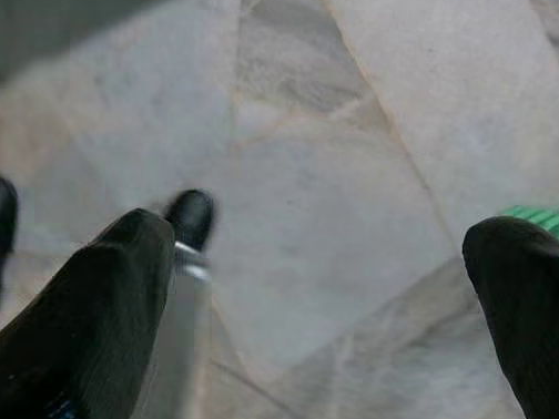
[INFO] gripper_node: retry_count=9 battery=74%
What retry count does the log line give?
The log line gives a retry count of 9.

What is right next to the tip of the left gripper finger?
a black, rounded end with a silvery band

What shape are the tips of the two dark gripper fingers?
The tips are rounded.

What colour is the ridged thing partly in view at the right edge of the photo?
It is green.

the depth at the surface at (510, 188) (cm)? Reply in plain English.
71.2 cm, roughly.

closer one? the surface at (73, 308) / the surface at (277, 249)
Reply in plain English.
The surface at (73, 308).

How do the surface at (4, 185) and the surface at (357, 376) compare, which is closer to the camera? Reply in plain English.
Going with the surface at (4, 185).

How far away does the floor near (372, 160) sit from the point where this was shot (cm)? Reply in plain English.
67.2 cm.

